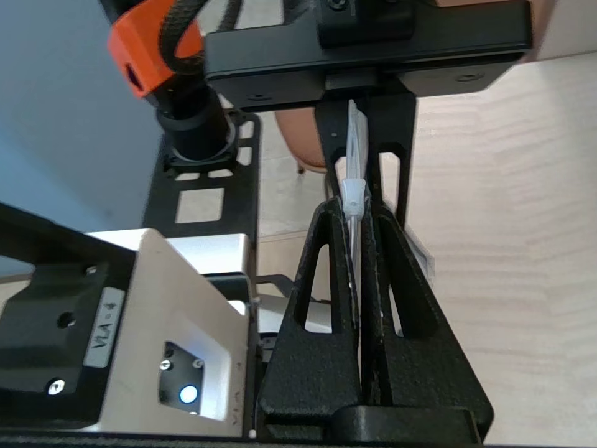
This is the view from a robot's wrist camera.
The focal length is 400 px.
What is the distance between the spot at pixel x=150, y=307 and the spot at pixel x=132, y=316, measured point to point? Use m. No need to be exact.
0.02 m.
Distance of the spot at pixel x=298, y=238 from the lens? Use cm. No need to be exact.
126 cm.
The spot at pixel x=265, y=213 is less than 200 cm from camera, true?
Yes.
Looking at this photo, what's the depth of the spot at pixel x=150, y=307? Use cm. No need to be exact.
25 cm.
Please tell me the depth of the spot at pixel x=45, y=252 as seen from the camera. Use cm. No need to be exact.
21 cm.
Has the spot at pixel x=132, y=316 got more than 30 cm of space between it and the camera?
No.
